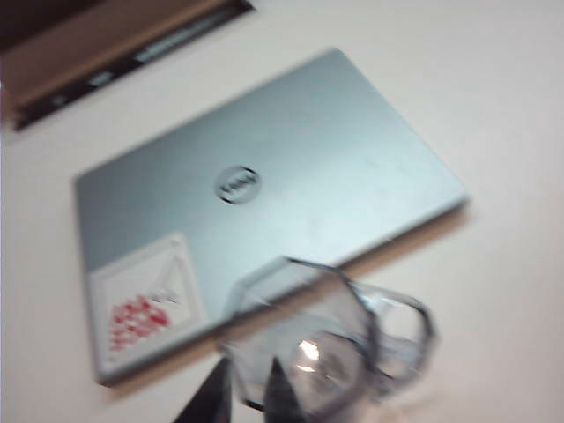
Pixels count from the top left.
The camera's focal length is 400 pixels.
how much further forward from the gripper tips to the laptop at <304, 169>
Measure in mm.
268 millimeters
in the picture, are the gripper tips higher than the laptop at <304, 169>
no
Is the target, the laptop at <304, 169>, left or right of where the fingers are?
right
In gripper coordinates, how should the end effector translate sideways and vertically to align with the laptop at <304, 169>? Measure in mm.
right 20 millimeters, then down 61 millimeters
